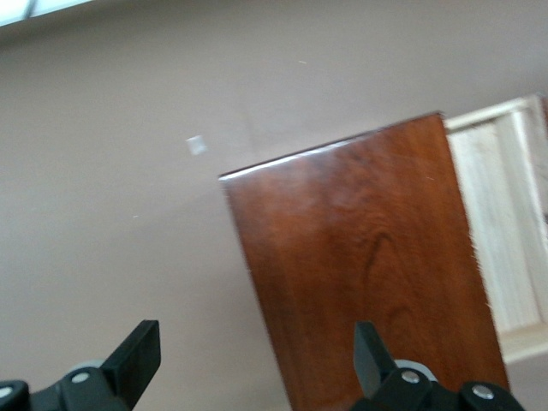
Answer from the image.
Q1. Is the spot at pixel (x=393, y=258) nearer than 0.59 metres to the camera or not?
A1. yes

Q2. Tell me the distance from the viewpoint to the spot at pixel (x=508, y=300). A rough figure will do. Tell me briefly.
A2. About 0.47 metres.

Q3. At what distance from the camera does the spot at pixel (x=533, y=44) appear? A rough figure will do. Tell me briefly.
A3. Roughly 0.54 metres from the viewpoint.

Q4. Work out how far the spot at pixel (x=233, y=324) is from the camera's viewpoint. A rough figure will do. Tell me briefly.
A4. 0.59 metres.

Q5. How far does the spot at pixel (x=508, y=300) sit from the spot at pixel (x=50, y=180)? A rough figure will do. Tell me briefly.
A5. Looks like 0.75 metres.

Q6. Between the spot at pixel (x=483, y=354) and the spot at pixel (x=356, y=66), how much farther out is the latter? A rough figure will do. Tell me briefly.
A6. Around 0.17 metres deeper.

Q7. need distance the spot at pixel (x=233, y=324) to the spot at pixel (x=533, y=44)
A rough figure will do. Tell me briefly.
A7. About 0.69 metres, straight-line.

